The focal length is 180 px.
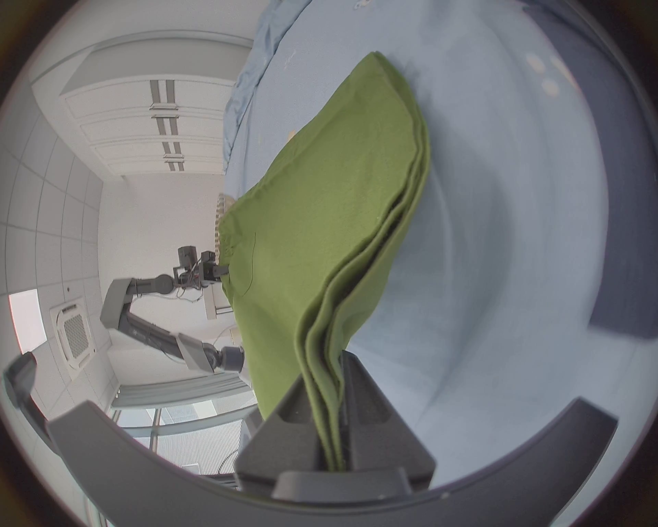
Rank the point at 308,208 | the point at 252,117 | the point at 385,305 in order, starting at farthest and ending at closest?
1. the point at 252,117
2. the point at 308,208
3. the point at 385,305

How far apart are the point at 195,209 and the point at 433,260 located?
324.1cm

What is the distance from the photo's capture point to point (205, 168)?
1856 millimetres

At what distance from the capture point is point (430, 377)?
0.092 meters

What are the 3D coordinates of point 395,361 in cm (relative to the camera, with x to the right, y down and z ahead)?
(4.9, 7.0, 11.4)

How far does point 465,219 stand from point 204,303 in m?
3.684

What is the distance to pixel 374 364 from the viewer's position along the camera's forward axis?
13.1 cm

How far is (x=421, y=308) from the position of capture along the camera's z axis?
9.9cm

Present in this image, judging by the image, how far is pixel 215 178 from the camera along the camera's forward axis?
2.269 m

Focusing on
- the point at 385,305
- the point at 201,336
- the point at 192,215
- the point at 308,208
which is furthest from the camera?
the point at 201,336

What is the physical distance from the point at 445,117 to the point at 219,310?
149.74 inches

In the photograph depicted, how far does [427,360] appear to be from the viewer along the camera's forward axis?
0.311ft

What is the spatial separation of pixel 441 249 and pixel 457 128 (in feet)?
0.226

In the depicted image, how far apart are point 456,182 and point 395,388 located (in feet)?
0.471

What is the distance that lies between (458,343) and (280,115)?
39.9cm

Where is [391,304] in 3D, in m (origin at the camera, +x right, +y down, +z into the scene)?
(0.044, 0.028, 0.117)

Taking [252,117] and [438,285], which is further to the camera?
[252,117]

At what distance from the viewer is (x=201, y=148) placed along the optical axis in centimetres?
142.0

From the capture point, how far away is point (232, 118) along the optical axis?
2.131 ft

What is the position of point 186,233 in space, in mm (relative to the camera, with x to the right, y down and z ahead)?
(-2336, -517, 2430)

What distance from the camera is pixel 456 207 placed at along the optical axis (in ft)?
0.257

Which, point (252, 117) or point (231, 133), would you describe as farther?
point (231, 133)

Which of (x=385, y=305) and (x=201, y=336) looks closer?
(x=385, y=305)
